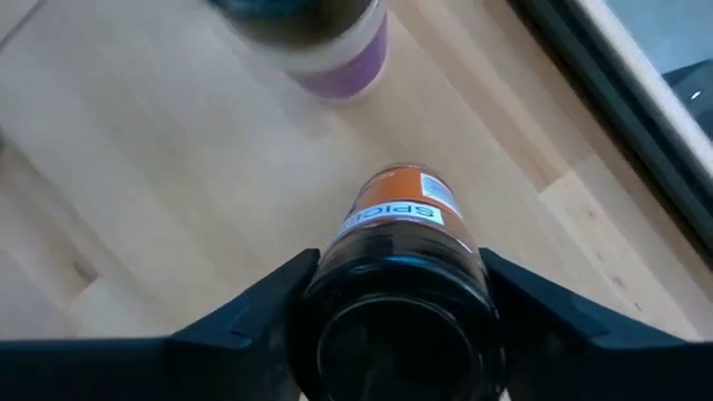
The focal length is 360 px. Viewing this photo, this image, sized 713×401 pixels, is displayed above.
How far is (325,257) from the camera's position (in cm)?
8.3

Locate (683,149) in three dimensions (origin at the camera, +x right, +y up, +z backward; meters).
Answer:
(0.179, 0.029, -0.200)

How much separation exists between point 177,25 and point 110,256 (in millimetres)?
165

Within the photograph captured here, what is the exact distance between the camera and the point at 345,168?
0.19 meters

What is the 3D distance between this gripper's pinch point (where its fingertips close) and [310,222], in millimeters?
90

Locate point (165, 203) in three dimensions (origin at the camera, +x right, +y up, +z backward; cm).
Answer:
(-10.7, 0.0, -19.6)

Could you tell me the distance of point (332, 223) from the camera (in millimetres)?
189

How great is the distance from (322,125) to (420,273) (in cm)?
13.2

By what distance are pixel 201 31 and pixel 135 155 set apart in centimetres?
7.5

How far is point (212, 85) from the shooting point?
0.19 m

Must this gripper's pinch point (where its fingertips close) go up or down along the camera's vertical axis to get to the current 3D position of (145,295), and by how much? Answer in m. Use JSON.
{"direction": "down", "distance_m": 0.047}

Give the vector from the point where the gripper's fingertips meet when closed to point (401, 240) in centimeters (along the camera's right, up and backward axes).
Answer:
(-0.2, 1.1, 3.3)

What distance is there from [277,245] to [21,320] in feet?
0.73

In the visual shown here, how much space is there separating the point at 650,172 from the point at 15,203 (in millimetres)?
415

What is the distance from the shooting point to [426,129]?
180mm

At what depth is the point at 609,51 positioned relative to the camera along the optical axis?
19.7 centimetres

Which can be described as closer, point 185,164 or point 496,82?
point 185,164

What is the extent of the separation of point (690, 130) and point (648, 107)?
1.13 inches

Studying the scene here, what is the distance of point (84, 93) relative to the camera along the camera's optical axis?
0.630 feet

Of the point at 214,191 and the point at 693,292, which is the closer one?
the point at 214,191

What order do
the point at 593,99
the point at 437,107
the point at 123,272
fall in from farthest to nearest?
1. the point at 123,272
2. the point at 593,99
3. the point at 437,107

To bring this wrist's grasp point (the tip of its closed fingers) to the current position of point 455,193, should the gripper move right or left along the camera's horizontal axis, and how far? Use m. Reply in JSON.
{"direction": "right", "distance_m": 0.036}

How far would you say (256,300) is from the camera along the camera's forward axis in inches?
2.83

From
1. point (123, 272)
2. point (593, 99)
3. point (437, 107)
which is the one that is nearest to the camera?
point (437, 107)

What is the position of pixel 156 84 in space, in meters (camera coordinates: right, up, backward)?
(-0.108, 0.062, -0.189)

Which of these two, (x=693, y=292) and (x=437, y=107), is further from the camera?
(x=693, y=292)

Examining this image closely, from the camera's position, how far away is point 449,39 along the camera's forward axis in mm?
218
